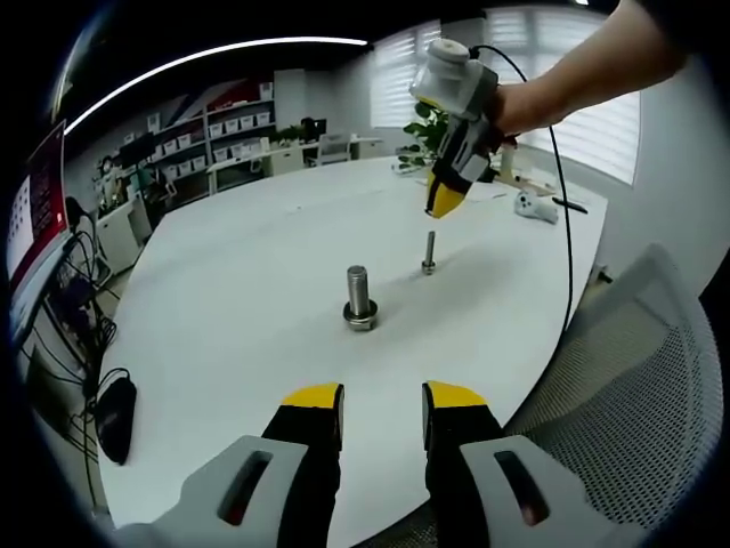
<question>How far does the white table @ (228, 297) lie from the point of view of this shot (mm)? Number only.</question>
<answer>295</answer>
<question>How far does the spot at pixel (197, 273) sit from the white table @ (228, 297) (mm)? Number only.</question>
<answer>128</answer>
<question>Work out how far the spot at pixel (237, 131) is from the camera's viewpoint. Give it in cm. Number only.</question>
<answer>373.8</answer>
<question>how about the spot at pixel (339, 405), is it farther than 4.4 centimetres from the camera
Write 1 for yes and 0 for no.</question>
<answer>1</answer>
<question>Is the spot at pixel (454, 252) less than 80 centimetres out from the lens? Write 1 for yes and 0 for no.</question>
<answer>1</answer>
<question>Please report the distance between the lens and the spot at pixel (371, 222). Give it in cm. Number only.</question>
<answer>48.6</answer>
